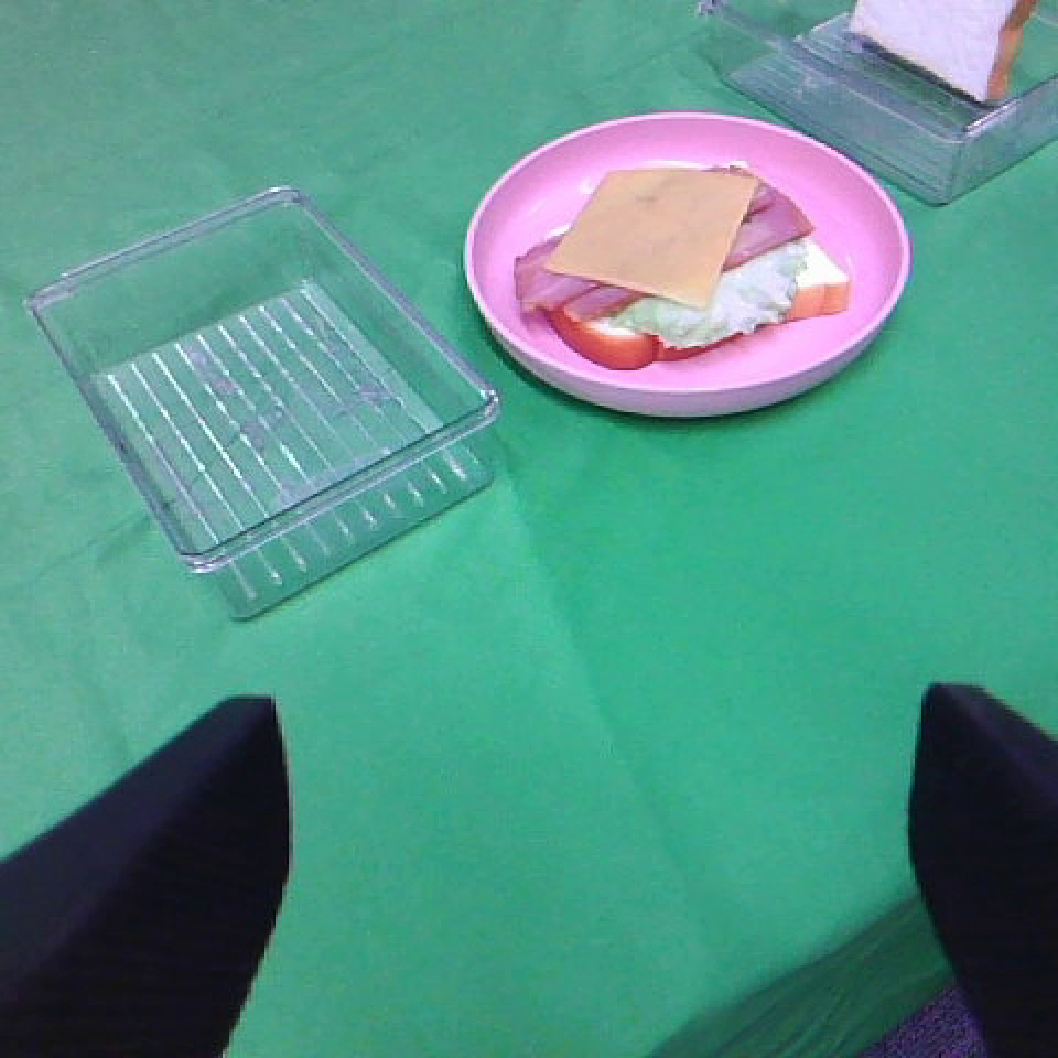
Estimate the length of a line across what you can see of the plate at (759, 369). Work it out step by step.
Physical span ≈ 20.8 cm
Edges: (466, 264), (909, 264)
Span in pixels = 909 − 466 = 443 px
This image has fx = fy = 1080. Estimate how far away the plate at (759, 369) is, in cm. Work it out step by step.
Depth = focal length × physical span / span in pixels = 1080 × 20.8 / 443 = 50.7 cm
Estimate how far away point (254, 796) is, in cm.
10.8
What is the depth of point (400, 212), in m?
0.59
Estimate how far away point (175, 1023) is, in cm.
9.1
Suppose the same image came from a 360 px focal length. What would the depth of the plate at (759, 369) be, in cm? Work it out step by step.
Depth = focal length × physical span / span in pixels = 360 × 20.8 / 443 = 16.9 cm
